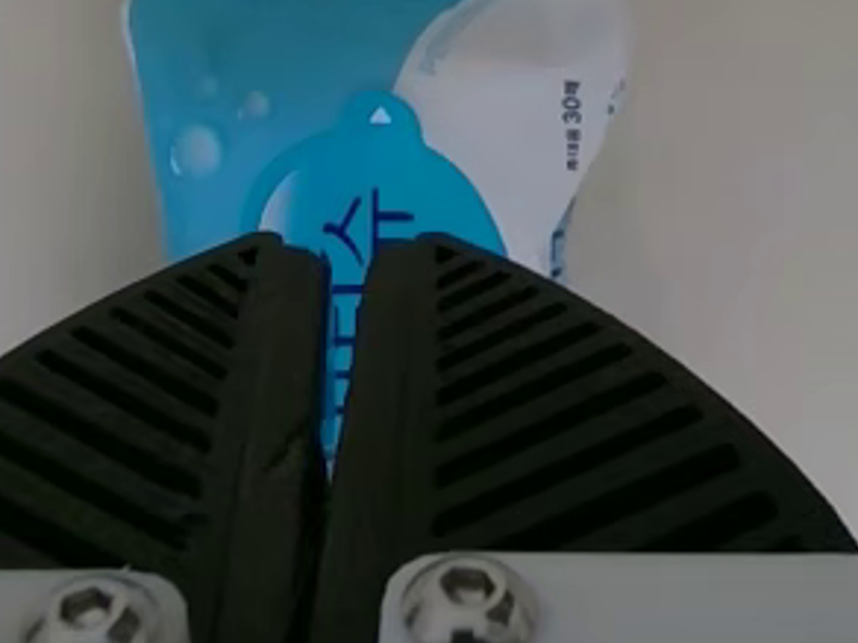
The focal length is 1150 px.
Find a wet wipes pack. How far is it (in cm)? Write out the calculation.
Position in the image: (351, 95)
Opposite edges: (155, 173), (575, 191)
Span in pixels = sqrt((575 - 155)**2 + (191 - 173)**2) = 420 px
Actual span ~ 6.4 cm
Depth = focal length * actual span / span in pixels = 1150 * 6.4 / 420 = 17.5 cm
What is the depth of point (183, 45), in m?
0.176
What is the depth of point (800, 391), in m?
0.242
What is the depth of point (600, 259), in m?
0.234
